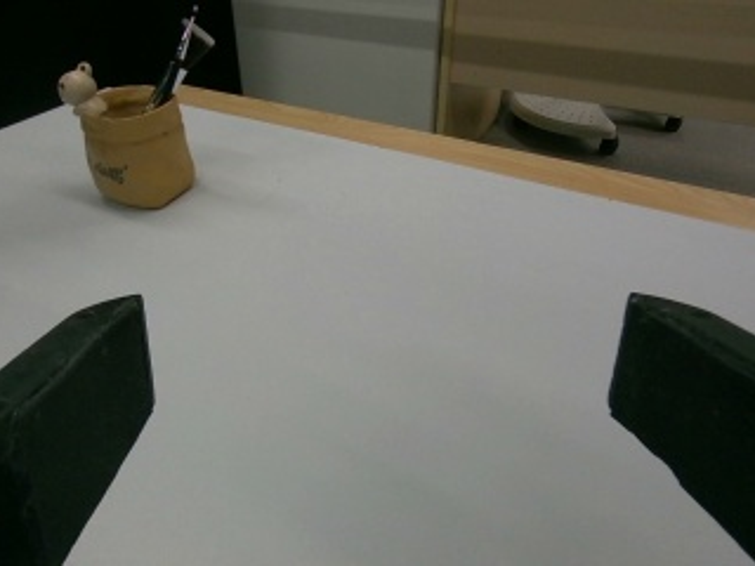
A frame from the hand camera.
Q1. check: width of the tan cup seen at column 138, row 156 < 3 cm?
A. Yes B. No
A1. B

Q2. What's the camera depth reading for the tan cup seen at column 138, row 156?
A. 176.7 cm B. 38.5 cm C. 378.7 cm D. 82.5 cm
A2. B

